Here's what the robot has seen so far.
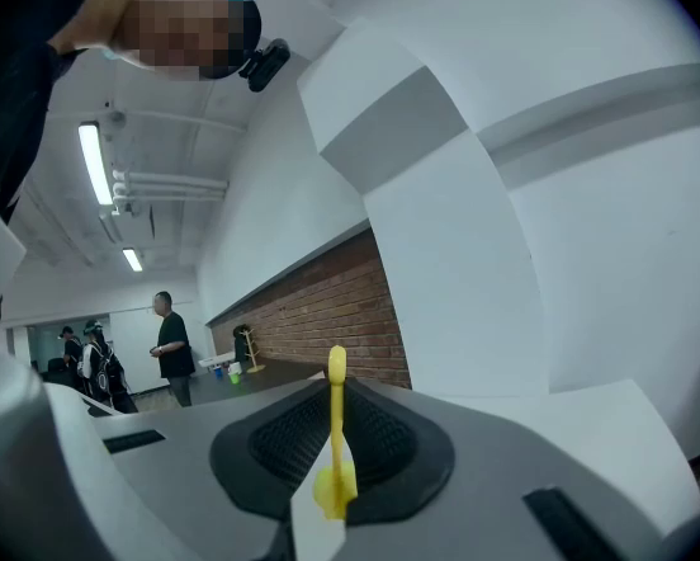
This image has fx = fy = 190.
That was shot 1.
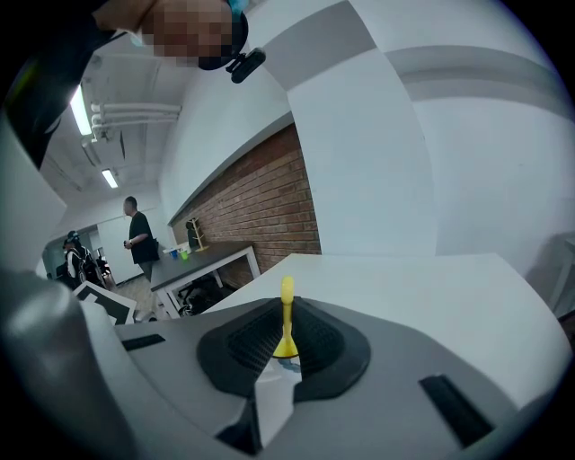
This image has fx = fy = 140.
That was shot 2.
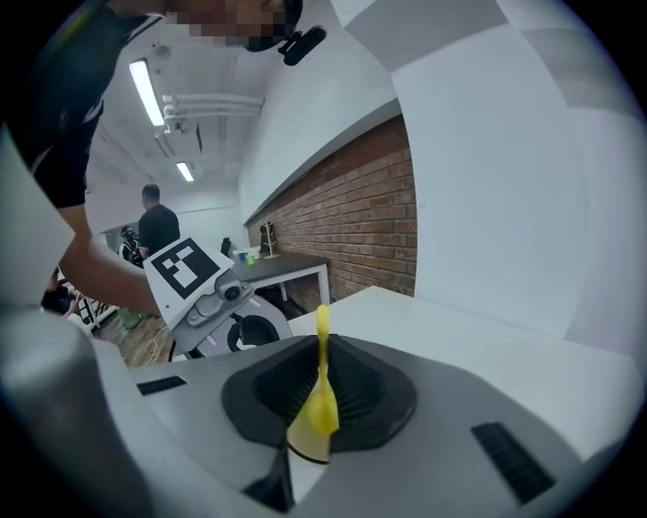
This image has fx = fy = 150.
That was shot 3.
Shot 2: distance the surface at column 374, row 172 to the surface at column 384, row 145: 9 centimeters
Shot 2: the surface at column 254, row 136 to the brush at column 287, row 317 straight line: 83 centimeters
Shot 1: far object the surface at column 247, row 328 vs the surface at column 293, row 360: The surface at column 247, row 328
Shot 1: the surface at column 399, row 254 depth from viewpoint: 57 centimeters
